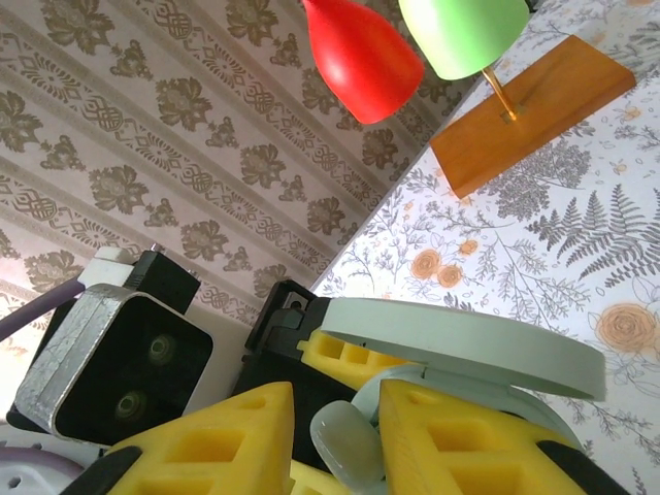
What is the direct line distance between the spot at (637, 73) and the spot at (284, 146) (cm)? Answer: The distance is about 43.3 cm.
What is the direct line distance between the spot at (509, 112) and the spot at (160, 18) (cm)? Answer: The distance is about 43.4 cm.
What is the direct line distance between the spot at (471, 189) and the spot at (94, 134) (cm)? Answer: The distance is about 46.9 cm.
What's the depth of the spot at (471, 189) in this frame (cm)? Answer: Estimated at 49.2 cm.
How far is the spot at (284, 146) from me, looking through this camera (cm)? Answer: 59.6 cm or so.
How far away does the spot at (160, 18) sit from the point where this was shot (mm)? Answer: It's 473 mm away.
